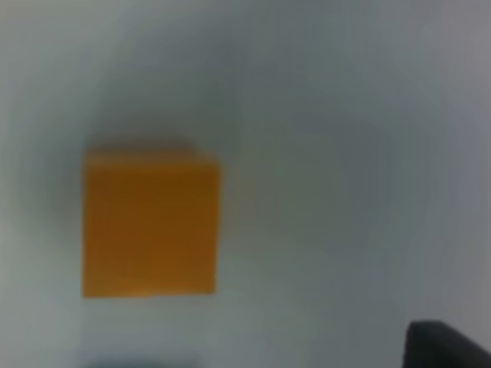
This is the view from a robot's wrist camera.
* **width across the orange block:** 0.04 meters.
